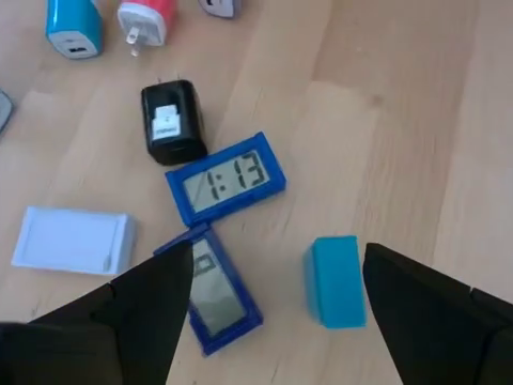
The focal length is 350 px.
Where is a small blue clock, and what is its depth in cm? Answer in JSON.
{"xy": [221, 183], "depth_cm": 19.8}
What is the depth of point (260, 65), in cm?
23.1
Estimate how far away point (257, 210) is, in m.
0.205
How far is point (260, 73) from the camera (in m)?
0.229
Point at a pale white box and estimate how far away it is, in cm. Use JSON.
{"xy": [76, 241], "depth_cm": 19.3}
